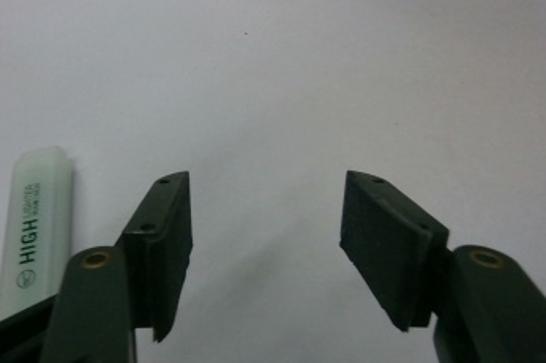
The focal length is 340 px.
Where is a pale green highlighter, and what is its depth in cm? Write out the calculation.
Pixel: (35, 228)
Edge pixels: (5, 230), (70, 238)
Size in the image = sqrt((70 - 5)^2 + (238 - 230)^2) = 65 px
Real size ≈ 2.8 cm
Depth = focal length * real size / size in the image = 340 * 2.8 / 65 = 14.6 cm
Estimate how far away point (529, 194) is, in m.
0.16
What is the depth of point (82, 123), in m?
0.20
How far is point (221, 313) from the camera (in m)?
0.14
